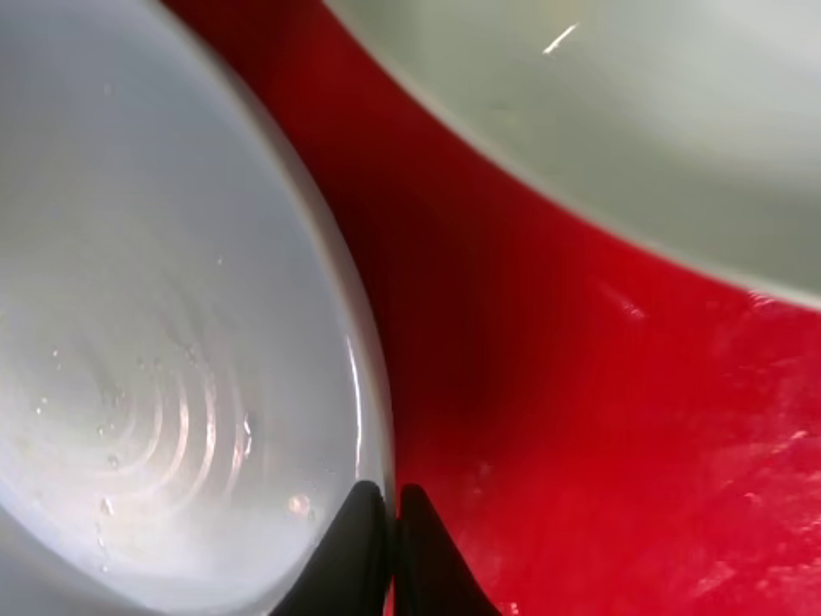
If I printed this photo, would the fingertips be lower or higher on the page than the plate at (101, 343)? lower
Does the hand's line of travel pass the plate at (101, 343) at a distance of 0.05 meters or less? no
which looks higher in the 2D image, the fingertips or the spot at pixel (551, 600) the fingertips
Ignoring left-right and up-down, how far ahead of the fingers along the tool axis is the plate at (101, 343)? ~0.033 meters
